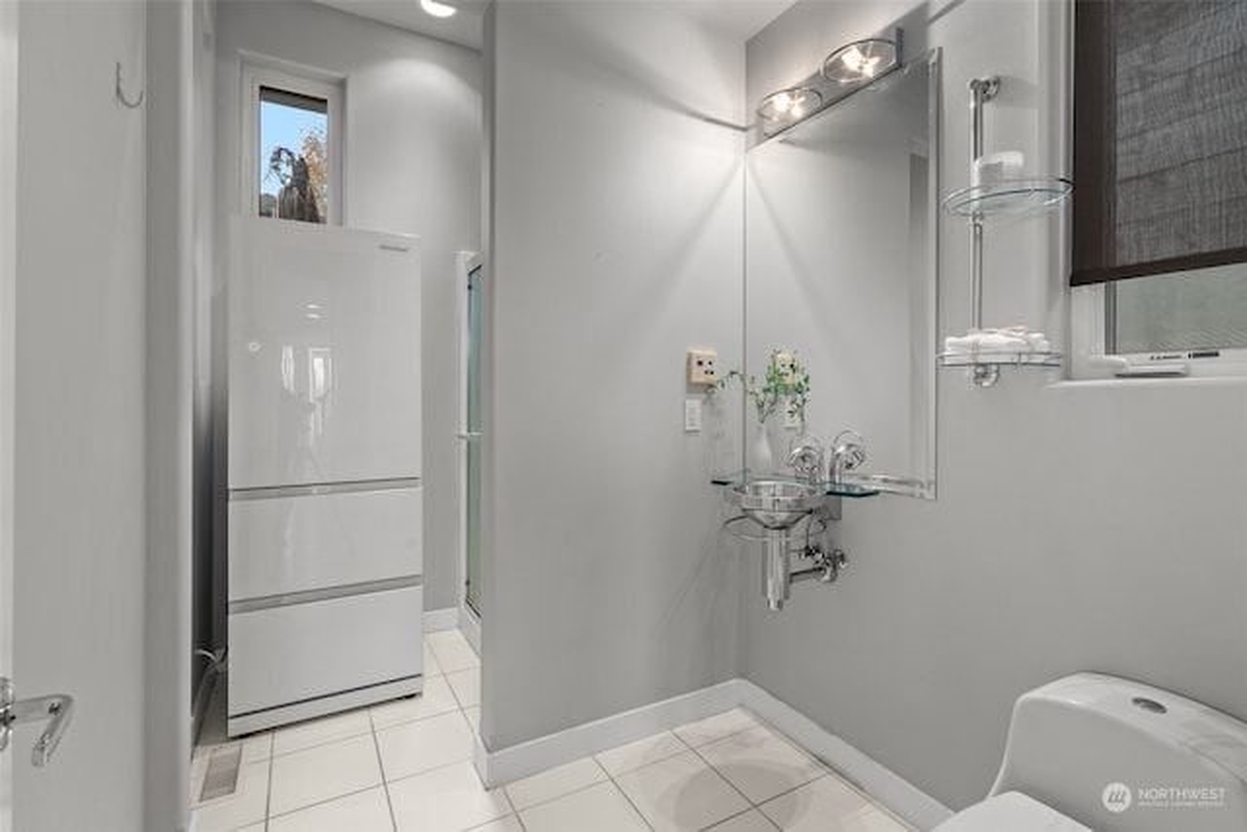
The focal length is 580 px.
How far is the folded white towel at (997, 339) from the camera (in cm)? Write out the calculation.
Edges: (943, 345), (1050, 343)
Real size: about 25.8 cm
Apparent size = sqrt((1050 - 943)^2 + (345 - 343)^2) = 107 px
Depth = focal length * real size / apparent size = 580 * 25.8 / 107 = 139.9 cm
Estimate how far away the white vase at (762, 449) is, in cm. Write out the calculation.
Edges: (759, 422), (761, 476)
Real size: about 20.5 cm
Apparent size = sqrt((761 - 759)^2 + (476 - 422)^2) = 54 px
Depth = focal length * real size / apparent size = 580 * 20.5 / 54 = 220.2 cm
